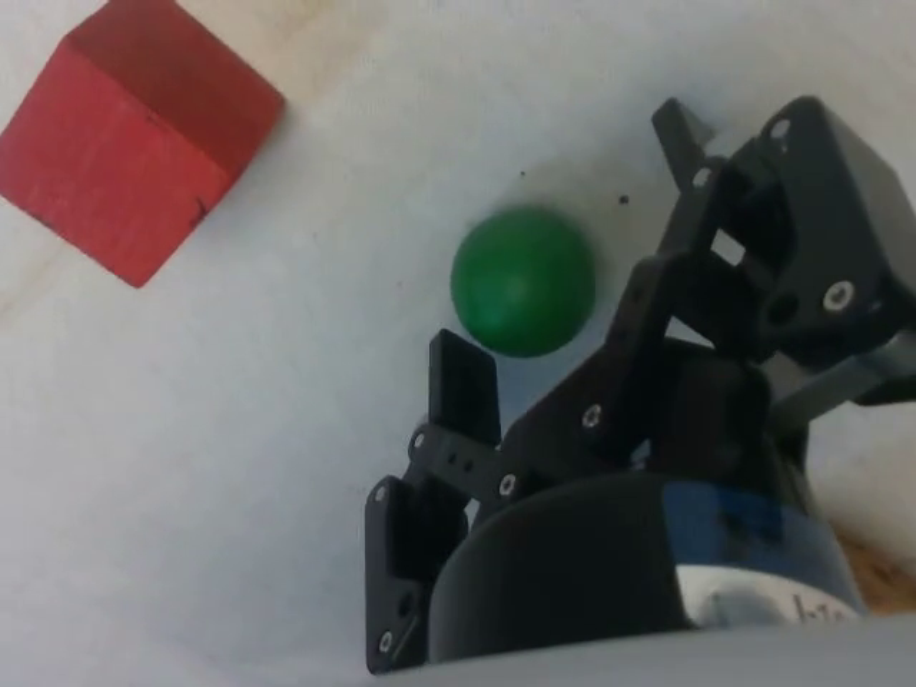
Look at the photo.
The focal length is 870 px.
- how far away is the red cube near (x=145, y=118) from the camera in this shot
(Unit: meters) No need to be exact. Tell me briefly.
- Measured from the camera, the red cube near (x=145, y=118) is 0.21 meters away.
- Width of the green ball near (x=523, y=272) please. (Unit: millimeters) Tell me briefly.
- The green ball near (x=523, y=272) measures 41 millimeters across.
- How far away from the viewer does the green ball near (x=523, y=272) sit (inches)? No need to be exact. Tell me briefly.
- The estimated depth of the green ball near (x=523, y=272) from the camera is 9 inches.
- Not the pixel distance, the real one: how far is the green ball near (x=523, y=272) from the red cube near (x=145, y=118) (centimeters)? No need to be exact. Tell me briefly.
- Straight-line distance, the green ball near (x=523, y=272) to the red cube near (x=145, y=118): 10 centimeters.
